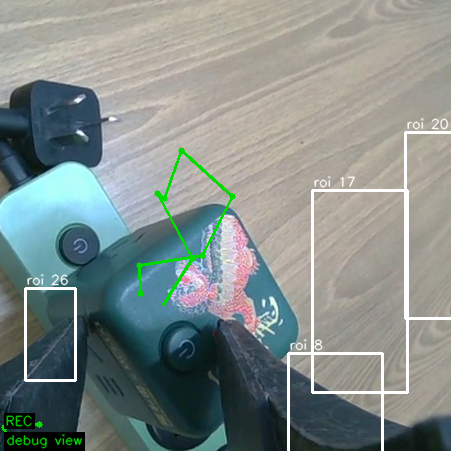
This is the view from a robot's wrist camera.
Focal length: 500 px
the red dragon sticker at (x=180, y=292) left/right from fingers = 0.9 centimetres to the right
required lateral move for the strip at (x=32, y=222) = left
